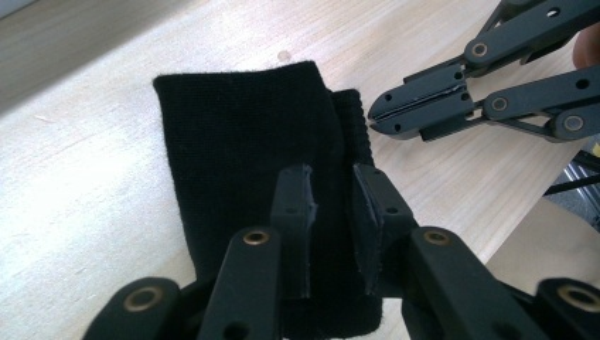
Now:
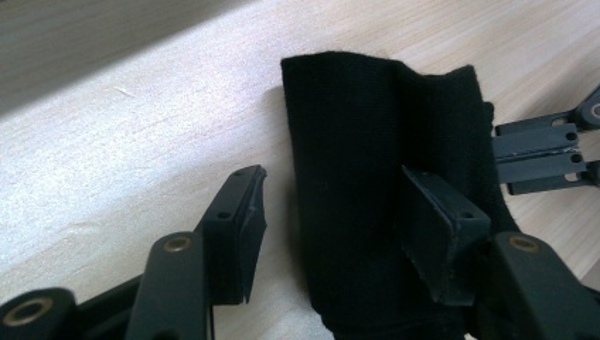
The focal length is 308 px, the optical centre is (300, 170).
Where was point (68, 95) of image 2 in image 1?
out of view
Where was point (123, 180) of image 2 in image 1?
[52, 194]
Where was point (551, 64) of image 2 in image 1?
[459, 42]
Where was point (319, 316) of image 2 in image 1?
hidden
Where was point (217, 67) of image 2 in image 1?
[127, 87]
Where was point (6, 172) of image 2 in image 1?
out of view
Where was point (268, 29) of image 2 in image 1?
[172, 47]
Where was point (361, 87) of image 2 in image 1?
[248, 88]
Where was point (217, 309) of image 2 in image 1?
hidden
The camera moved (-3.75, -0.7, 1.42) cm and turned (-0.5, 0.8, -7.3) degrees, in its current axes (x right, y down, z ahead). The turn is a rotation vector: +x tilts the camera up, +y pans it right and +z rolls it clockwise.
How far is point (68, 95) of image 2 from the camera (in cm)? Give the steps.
Match in image 1: out of view, so can't triangulate
Estimated depth ≈ 9.3 cm
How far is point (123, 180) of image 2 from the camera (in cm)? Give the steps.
Match in image 1: (52, 194)
Lens distortion: small
Corrected for the turn = (52, 194) rotated by (0.5, -0.8, 7.3) degrees = (44, 159)
Disparity in x = 44 - 123 = -79 px
Pixels from centre = 44 - 300 = -256 px
Depth = (focal length · move right - pixels from centre · move ahead) / disparity = (308 · (-3.75) - (-256) · 1.42) / (-79) = (-1155 - (-363.52)) / (-79) = -791.48 / (-79) = 10.0 cm
